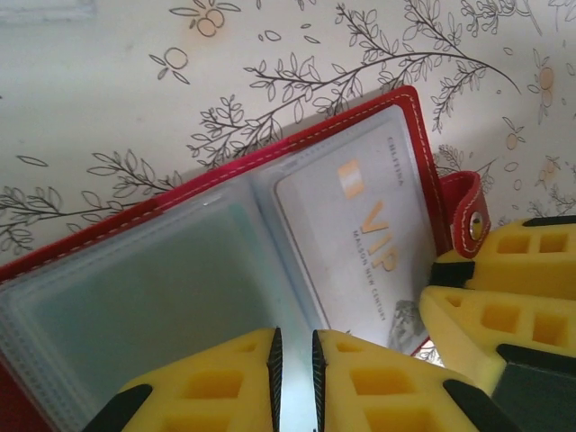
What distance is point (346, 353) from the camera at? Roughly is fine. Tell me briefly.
That's 7 centimetres.
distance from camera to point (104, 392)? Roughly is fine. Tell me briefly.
Roughly 9 centimetres.
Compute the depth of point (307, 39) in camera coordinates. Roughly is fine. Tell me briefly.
11 centimetres.
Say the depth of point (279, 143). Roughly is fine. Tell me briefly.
11 centimetres, roughly.
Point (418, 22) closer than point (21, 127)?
No
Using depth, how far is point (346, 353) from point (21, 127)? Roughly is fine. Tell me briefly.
Best guess: 9 centimetres.
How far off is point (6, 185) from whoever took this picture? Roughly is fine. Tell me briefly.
It's roughly 8 centimetres from the lens.
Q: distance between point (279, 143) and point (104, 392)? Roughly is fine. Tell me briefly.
Roughly 8 centimetres in a straight line.
